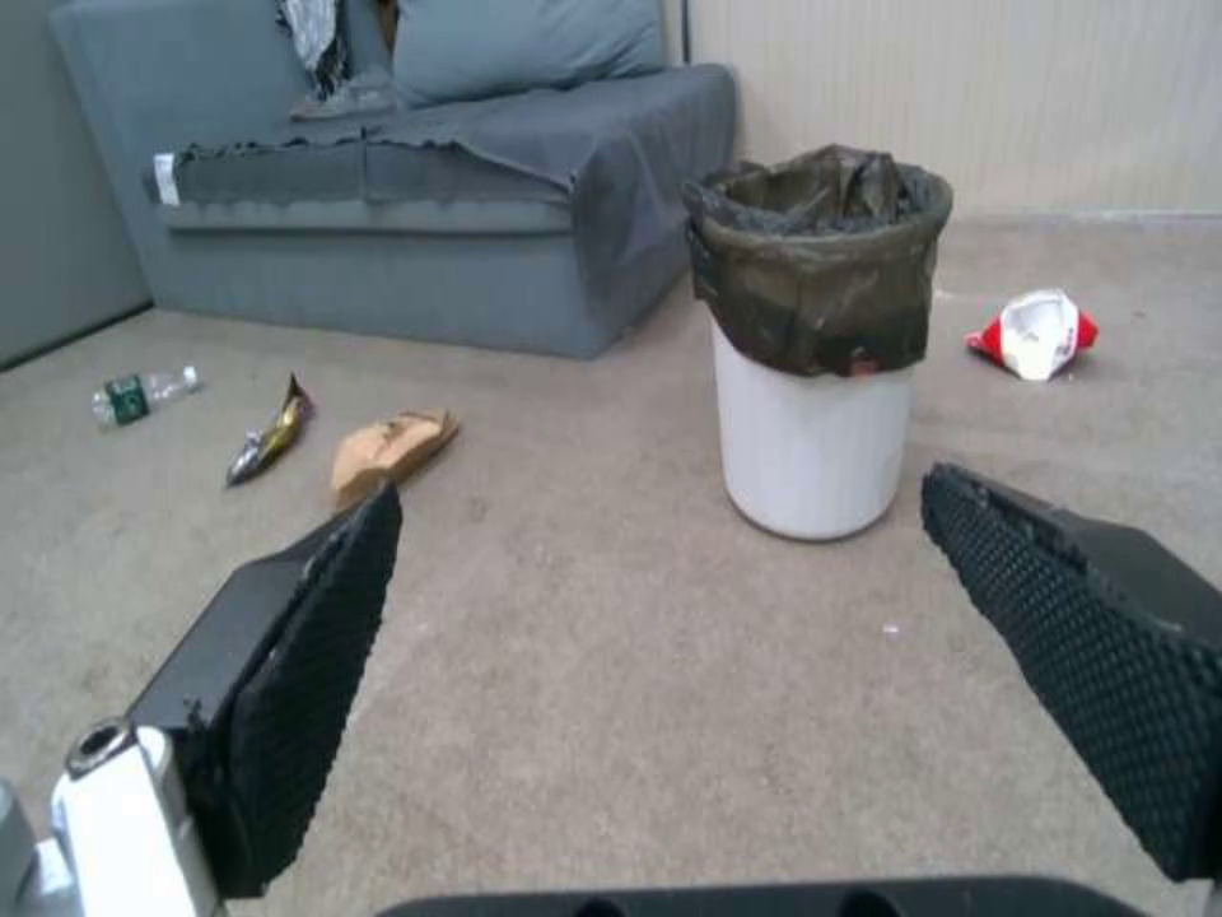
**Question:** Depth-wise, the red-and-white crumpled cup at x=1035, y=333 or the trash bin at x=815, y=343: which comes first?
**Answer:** The trash bin

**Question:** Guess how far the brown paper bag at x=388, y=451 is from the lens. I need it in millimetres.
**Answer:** 814 mm

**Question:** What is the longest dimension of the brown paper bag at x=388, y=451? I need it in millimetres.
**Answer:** 181 mm

